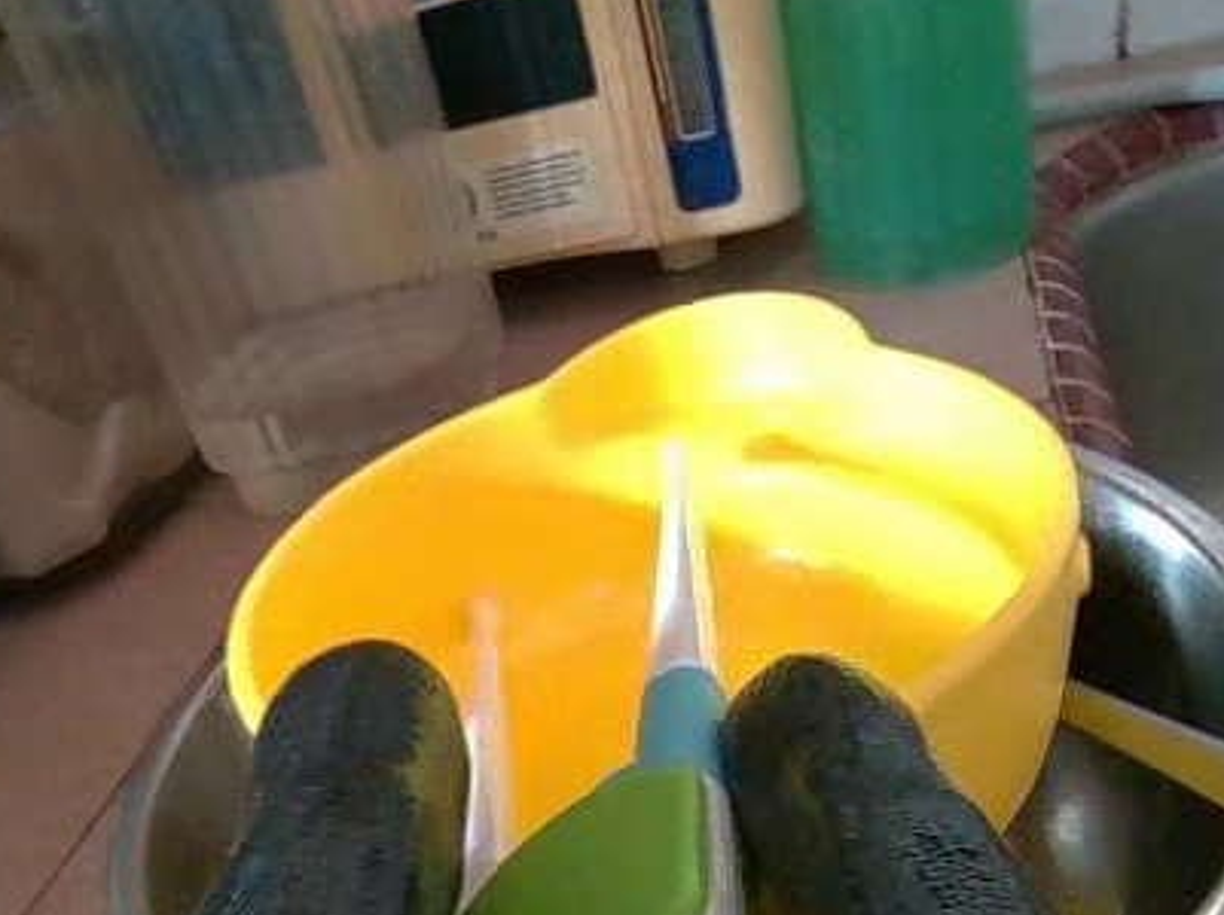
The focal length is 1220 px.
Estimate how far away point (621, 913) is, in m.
0.081
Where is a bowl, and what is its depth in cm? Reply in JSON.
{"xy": [880, 492], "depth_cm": 18.8}
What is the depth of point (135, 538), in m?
0.340
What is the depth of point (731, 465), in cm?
20.6
